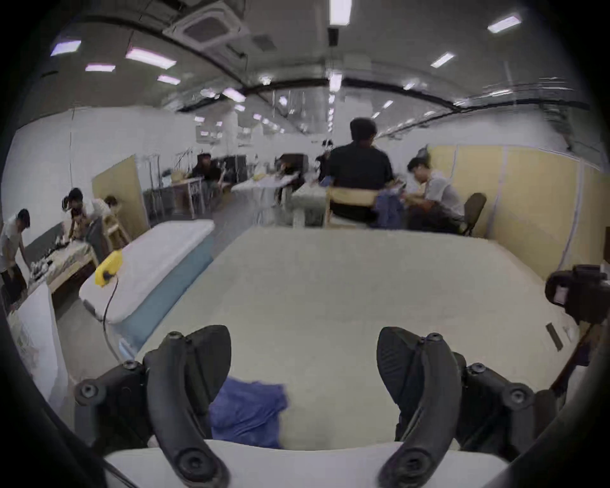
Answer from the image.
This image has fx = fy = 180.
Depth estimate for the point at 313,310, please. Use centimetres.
Estimated at 53.0 cm.
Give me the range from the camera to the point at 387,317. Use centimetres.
I'd estimate 48.5 cm.
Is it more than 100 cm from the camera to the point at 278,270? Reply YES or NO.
NO.
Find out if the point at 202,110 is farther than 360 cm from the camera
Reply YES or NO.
YES.
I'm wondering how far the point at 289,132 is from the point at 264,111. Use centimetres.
My estimate is 139.9 cm.
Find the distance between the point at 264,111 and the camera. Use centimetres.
About 587.5 cm from the camera.
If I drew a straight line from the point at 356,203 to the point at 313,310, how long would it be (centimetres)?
Just about 82.8 cm.
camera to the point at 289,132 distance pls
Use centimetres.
631.5 cm, roughly.
